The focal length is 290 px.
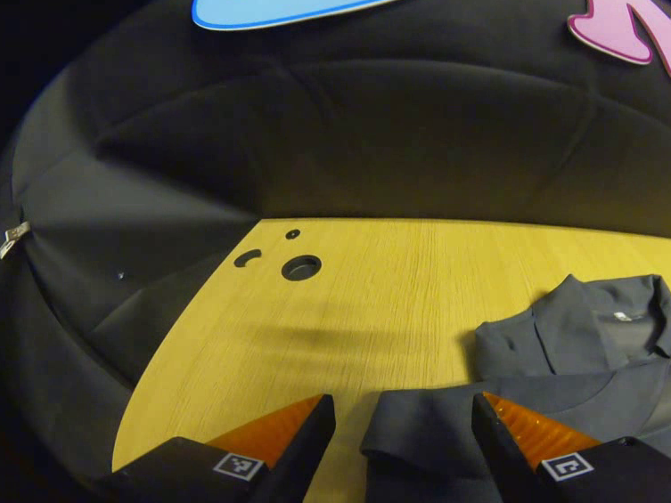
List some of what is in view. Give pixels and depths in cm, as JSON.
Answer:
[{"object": "wooden table", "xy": [369, 304], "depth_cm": 29.4}, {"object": "grey garment", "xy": [619, 365], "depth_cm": 14.3}]

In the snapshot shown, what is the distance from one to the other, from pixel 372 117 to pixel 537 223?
296 mm

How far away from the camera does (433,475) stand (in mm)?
126

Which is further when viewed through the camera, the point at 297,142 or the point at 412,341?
the point at 297,142

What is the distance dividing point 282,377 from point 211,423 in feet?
0.301

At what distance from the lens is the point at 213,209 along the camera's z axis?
46.2 centimetres

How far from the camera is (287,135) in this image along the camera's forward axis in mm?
326

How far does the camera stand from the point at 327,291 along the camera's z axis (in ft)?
1.058

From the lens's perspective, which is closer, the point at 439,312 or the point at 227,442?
the point at 227,442

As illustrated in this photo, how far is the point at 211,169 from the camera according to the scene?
38.7 cm

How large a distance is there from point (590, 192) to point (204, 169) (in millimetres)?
554

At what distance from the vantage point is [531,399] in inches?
5.88

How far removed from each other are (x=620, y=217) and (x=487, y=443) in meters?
0.443

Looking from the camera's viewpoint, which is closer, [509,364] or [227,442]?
[227,442]

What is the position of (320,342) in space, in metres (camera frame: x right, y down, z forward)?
(-0.018, 0.099, 0.265)

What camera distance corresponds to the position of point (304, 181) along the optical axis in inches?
15.25

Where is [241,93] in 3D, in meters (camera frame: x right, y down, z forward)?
(-0.126, -0.212, 0.280)

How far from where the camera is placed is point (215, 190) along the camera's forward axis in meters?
0.427
